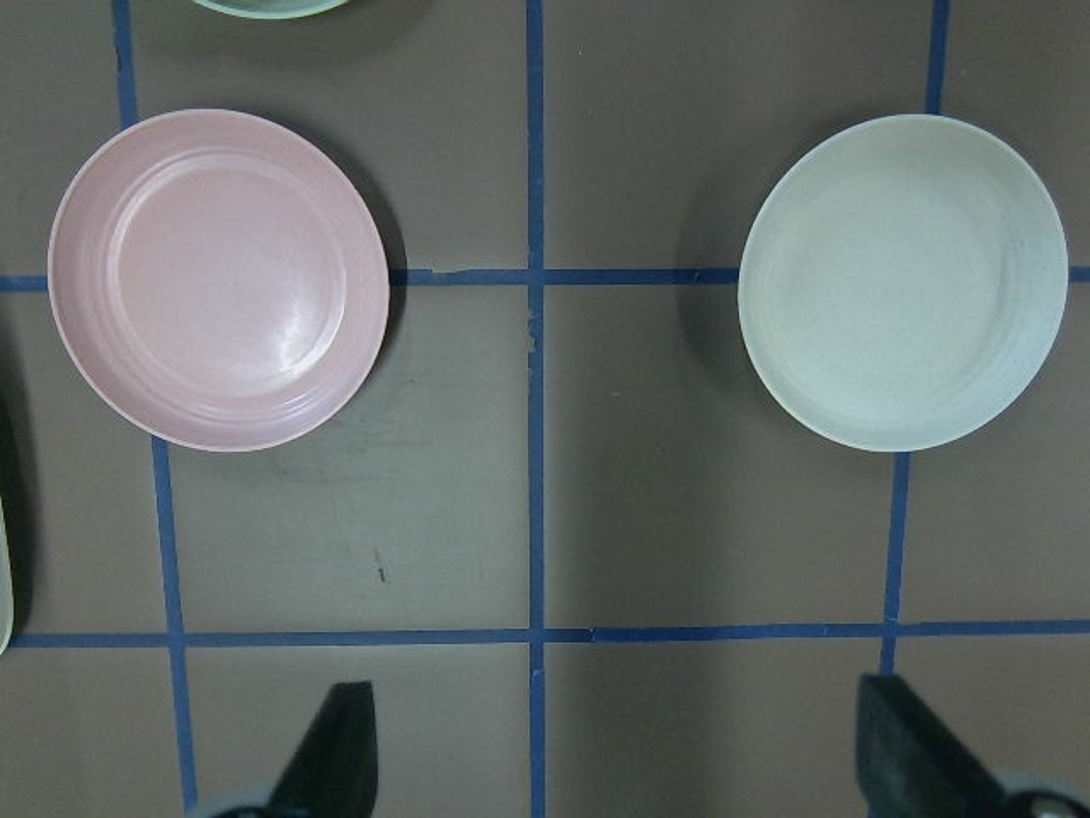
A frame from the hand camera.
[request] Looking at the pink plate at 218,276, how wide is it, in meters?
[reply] 0.200 meters
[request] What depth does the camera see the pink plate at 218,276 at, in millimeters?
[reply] 488 millimeters
